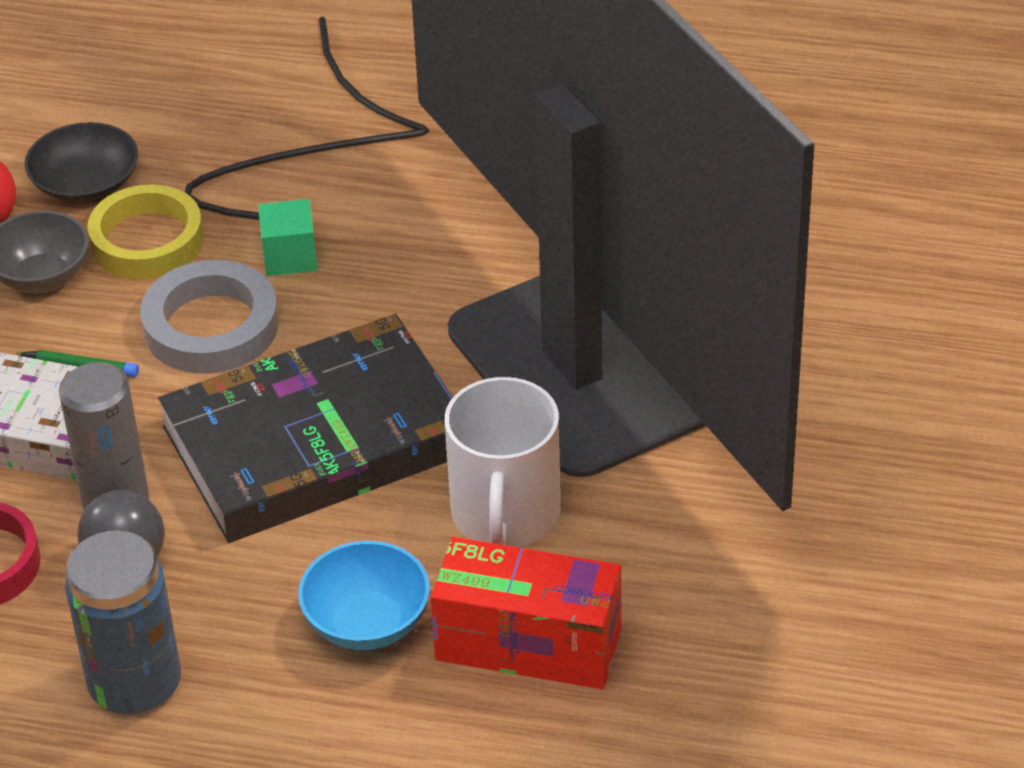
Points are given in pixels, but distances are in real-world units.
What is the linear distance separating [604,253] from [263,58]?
22.33 inches

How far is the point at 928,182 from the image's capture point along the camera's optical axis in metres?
2.378

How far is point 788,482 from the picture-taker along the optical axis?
1968 millimetres

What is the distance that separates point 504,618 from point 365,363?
1.053 ft

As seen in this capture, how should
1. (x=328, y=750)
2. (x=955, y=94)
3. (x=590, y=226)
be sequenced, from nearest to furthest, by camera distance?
1. (x=328, y=750)
2. (x=590, y=226)
3. (x=955, y=94)

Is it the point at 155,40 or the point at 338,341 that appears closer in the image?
the point at 338,341

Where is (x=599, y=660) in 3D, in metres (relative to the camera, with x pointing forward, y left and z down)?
(1.960, -0.064, 0.201)

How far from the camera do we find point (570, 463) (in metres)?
2.134

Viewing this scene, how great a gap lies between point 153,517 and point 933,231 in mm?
736

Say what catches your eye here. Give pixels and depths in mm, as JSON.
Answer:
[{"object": "bowl", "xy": [41, 251], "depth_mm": 2340}]

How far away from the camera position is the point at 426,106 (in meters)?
2.328

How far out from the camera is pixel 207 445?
2127 millimetres

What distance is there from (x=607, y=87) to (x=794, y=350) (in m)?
0.255

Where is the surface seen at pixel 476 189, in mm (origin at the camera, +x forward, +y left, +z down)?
(2390, 32, -173)

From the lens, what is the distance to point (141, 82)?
2.513 metres

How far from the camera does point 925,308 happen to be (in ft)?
7.426

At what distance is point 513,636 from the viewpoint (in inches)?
77.36

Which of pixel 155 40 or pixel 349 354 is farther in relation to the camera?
pixel 155 40
